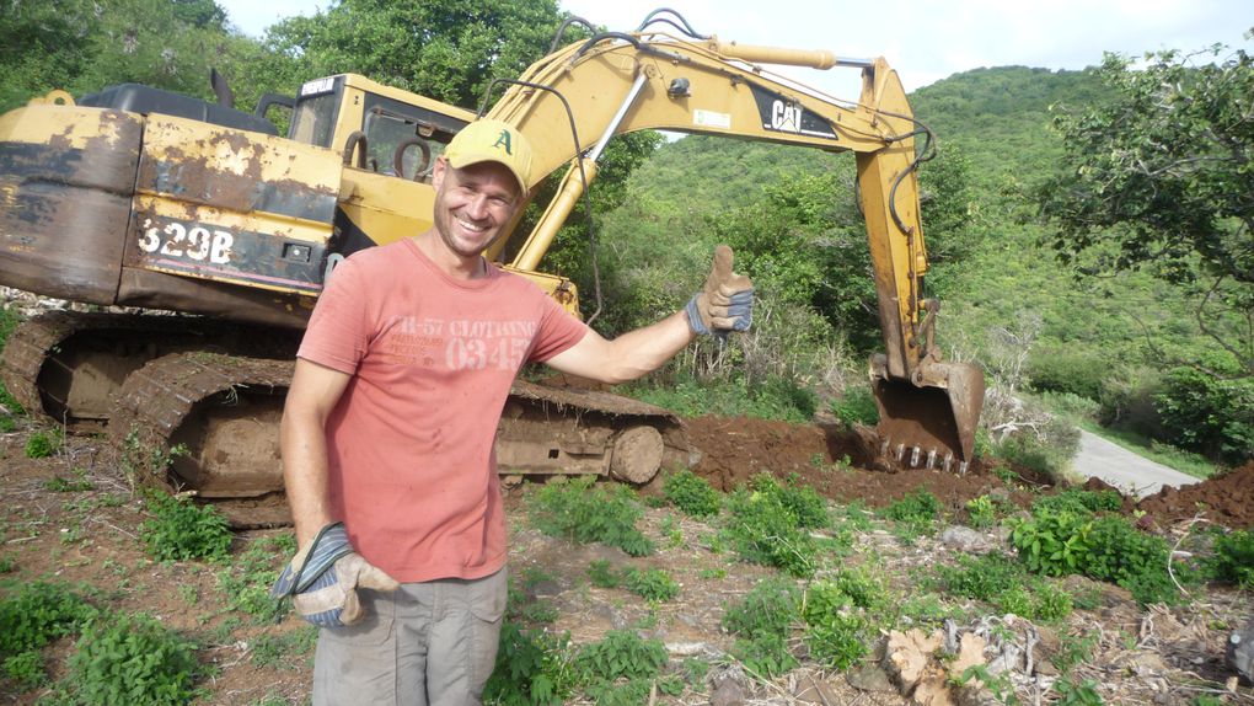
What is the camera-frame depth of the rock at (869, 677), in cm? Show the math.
Edge pixels: (844, 677), (889, 678)
Actual span across the line of sight ≈ 20.1 cm
Span in pixels = √((889 − 844)² + (678 − 677)²) = 45 px
Focal length ≈ 830 px
Depth = focal length × actual span ÷ span in pixels = 830 × 20.1 ÷ 45 = 370.7 cm
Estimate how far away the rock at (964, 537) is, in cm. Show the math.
Edge pixels: (940, 536), (995, 544)
Actual span across the line of sight ≈ 41.8 cm
Span in pixels = √((995 − 940)² + (544 − 536)²) = 56 px
Depth = focal length × actual span ÷ span in pixels = 830 × 41.8 ÷ 56 = 619.5 cm
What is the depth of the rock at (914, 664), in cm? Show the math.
Edge pixels: (909, 629), (909, 694)
Actual span across the line of sight ≈ 29.2 cm
Span in pixels = 694 − 629 = 65 px
Depth = focal length × actual span ÷ span in pixels = 830 × 29.2 ÷ 65 = 372.9 cm
